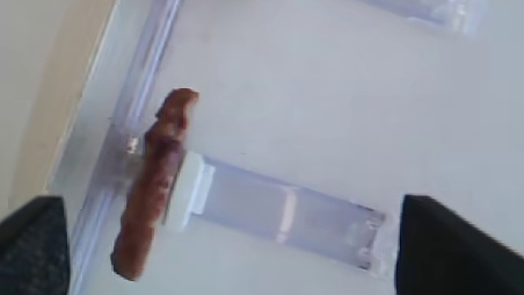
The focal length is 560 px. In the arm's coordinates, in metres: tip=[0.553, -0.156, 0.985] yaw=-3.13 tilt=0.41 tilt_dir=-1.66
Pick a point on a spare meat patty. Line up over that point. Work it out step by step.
Spare meat patty: at (151, 187)
Spot straight below the gripper: (214, 170)
Offset right in the picture ≈ -0.027 m
Offset up in the picture ≈ -0.002 m
Picture right, in the arm's axes = (cos(yaw), sin(yaw)) = (cos(-3.13), sin(-3.13)) = (-1.000, -0.012)
Picture up, in the arm's axes = (-sin(yaw), cos(yaw)) = (0.012, -1.000)
Move = offset right × picture right + offset up × picture up = -0.027 × (-1.000, -0.012) + (-0.002) × (0.012, -1.000) = (0.027, 0.002) m
Goal = tip + move = (0.553, -0.156) + (0.027, 0.002) = (0.580, -0.154) m
Length of the move = √(0.027² + 0.002²) = 0.027 m
Already lined up (within 0.02 m)? 0.027 ≥ 0.02, so no
